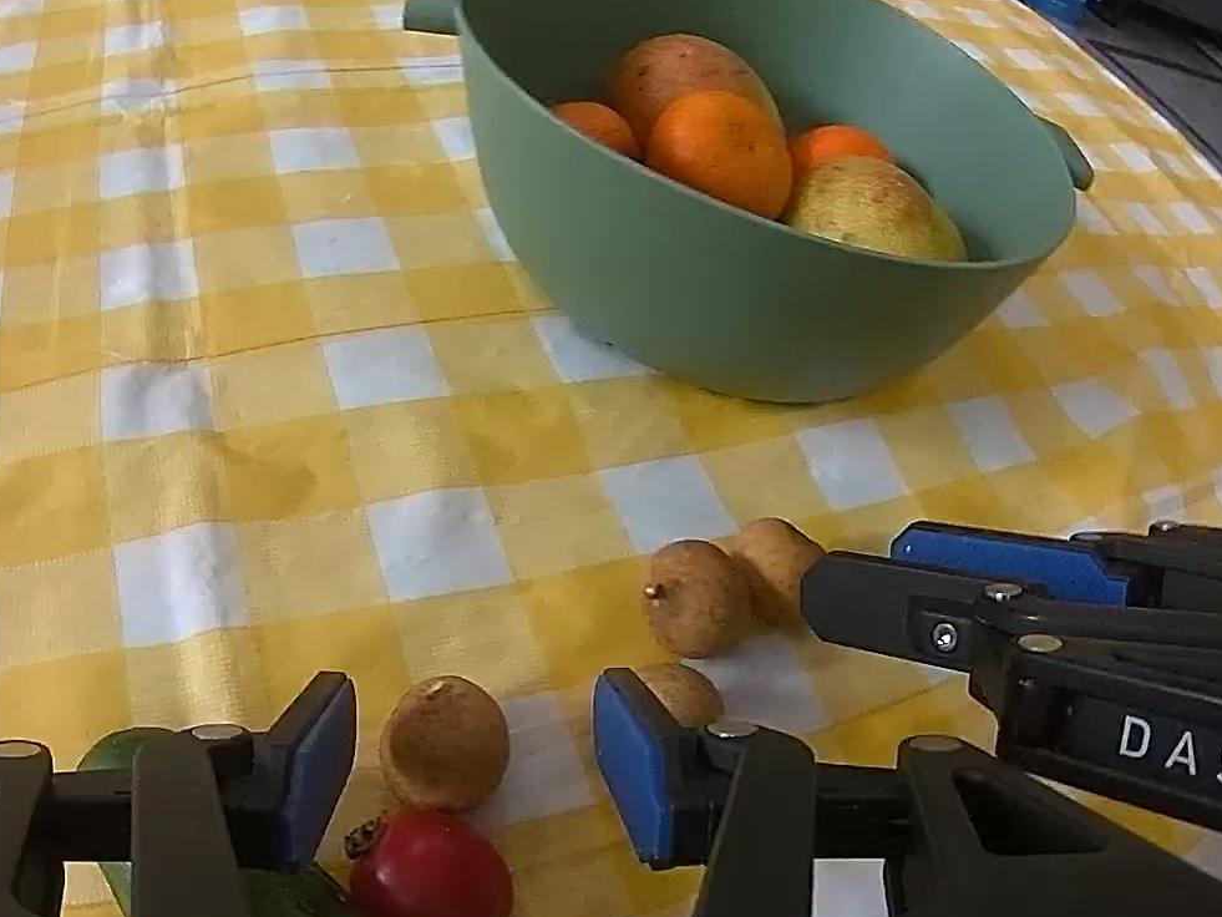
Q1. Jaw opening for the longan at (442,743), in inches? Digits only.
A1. 1.0

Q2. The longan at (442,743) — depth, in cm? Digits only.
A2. 16.8

